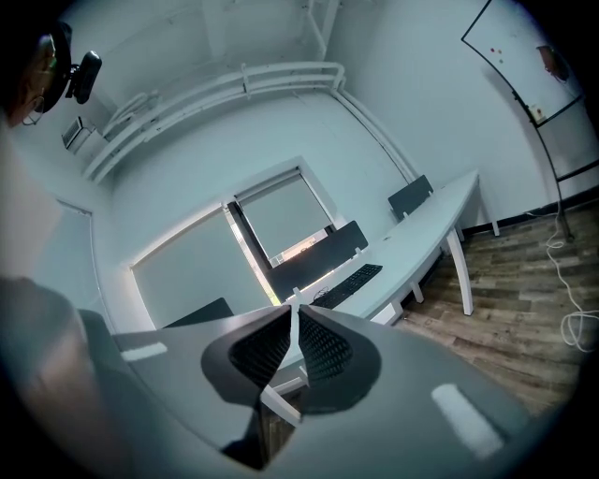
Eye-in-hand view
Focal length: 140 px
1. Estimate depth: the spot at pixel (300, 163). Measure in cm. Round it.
I'd say 127 cm.
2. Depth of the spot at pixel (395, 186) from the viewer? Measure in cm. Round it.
Around 132 cm.
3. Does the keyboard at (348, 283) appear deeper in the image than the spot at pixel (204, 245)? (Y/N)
N
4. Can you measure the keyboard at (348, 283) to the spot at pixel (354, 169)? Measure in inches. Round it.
45 in
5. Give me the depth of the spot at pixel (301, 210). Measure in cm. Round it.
Somewhere near 131 cm.
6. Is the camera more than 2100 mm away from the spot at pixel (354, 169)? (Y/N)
N
